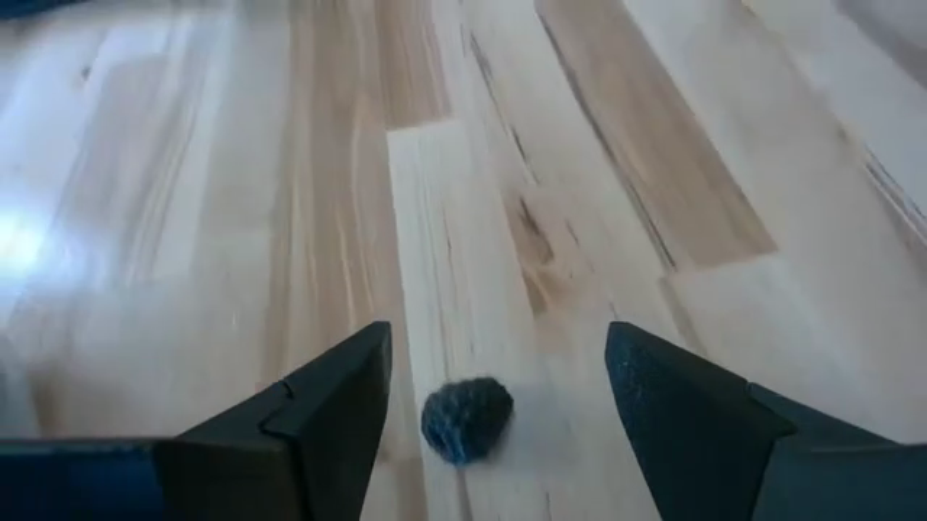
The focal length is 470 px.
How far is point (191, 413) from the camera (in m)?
0.160
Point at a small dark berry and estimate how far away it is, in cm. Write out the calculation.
Position in the image: (467, 420)
Edge pixels: (435, 452), (498, 380)
Size in the image = √((498 - 435)² + (452 - 380)²) = 96 px
True size ≈ 2.7 cm
Distance from the camera = focal length × true size / size in the image = 470 × 2.7 / 96 = 13.2 cm
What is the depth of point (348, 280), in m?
0.180
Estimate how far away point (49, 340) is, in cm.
18.5
